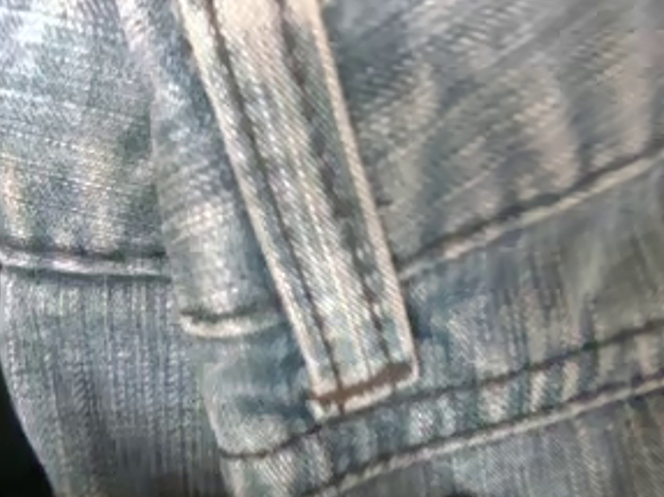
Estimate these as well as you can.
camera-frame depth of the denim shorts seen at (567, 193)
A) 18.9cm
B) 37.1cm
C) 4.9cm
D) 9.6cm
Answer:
D) 9.6cm
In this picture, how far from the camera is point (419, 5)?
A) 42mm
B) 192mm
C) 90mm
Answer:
C) 90mm
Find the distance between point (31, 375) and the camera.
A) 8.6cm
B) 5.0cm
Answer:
A) 8.6cm
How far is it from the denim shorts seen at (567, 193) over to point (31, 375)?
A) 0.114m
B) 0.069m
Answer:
B) 0.069m
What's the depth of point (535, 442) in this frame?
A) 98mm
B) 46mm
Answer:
A) 98mm
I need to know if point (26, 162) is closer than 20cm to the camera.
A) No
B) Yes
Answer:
B) Yes
